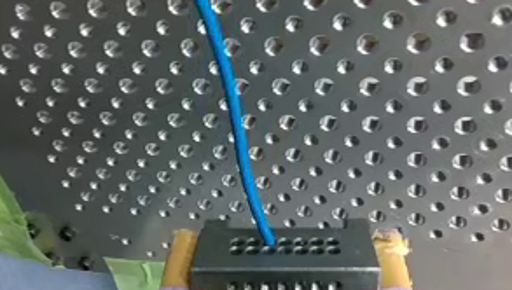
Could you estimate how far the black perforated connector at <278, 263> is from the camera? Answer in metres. 0.109 metres.
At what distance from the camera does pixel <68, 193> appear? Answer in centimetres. 33.5 centimetres.
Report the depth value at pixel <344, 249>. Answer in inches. 4.4 inches.
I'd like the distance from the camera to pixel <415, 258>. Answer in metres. 0.287 metres.
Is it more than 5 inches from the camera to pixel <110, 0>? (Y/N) Y.
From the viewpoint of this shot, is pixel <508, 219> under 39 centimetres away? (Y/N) Y.
